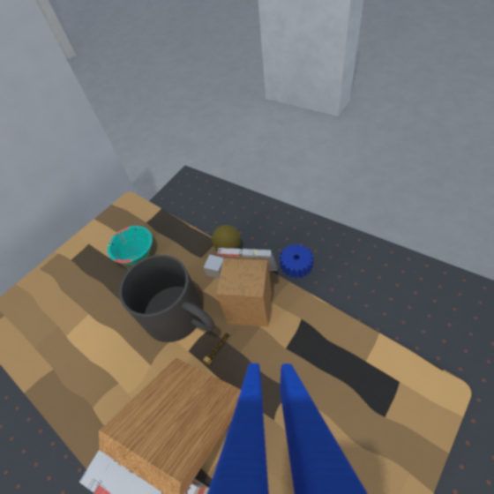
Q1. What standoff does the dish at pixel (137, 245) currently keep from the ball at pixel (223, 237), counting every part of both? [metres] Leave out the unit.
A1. 0.092

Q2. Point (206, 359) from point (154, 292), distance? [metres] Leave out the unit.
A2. 0.126

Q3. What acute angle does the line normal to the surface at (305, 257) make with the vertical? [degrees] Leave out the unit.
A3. 1

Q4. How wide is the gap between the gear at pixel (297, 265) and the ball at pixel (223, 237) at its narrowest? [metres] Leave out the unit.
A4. 0.062

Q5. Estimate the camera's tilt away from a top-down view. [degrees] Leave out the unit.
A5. 36

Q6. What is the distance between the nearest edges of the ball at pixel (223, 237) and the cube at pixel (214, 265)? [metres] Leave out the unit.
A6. 0.011

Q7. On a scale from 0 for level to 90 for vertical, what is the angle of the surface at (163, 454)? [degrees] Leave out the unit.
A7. 34

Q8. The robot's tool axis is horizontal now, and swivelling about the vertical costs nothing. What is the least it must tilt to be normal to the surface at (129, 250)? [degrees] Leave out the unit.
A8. 89

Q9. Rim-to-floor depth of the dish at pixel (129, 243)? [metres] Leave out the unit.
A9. 0.019

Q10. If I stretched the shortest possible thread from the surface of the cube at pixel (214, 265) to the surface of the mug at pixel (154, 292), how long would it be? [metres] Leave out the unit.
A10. 0.029

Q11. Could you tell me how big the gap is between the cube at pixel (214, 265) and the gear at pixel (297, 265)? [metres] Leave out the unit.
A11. 0.079

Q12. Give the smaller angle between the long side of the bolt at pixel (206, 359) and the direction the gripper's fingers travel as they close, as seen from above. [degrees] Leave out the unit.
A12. 55

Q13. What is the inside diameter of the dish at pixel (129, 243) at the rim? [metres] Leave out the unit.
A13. 0.060

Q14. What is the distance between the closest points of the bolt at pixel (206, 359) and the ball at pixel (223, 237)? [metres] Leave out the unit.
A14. 0.117

